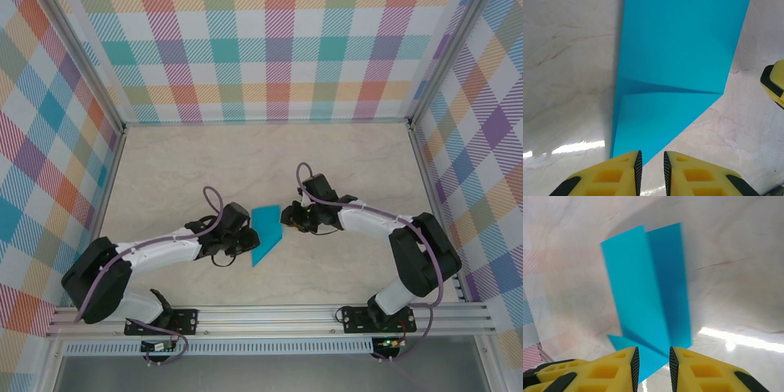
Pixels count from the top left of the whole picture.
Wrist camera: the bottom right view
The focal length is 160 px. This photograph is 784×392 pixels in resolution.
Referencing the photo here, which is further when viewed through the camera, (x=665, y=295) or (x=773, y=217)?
(x=665, y=295)

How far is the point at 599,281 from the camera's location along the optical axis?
21.6 centimetres

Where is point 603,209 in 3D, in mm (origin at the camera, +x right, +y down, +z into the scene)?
(-53, -93, 174)

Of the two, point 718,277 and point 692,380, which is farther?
point 718,277

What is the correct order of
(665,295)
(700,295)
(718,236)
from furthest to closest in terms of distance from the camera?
(665,295) → (700,295) → (718,236)

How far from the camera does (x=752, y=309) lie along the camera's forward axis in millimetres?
105

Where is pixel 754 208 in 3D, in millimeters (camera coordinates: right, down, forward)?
(59, -49, 91)

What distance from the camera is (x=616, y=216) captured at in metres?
0.163

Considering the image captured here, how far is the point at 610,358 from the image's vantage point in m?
0.075

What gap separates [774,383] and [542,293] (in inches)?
18.60

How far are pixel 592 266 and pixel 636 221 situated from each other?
0.100 meters

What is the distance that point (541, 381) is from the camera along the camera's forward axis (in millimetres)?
167

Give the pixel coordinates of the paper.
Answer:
(645, 290)

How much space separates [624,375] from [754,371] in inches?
4.02

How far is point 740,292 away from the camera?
0.352 ft

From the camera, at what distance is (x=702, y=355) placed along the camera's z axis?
0.249 feet

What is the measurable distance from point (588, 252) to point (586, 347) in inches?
7.24

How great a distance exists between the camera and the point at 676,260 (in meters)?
0.132
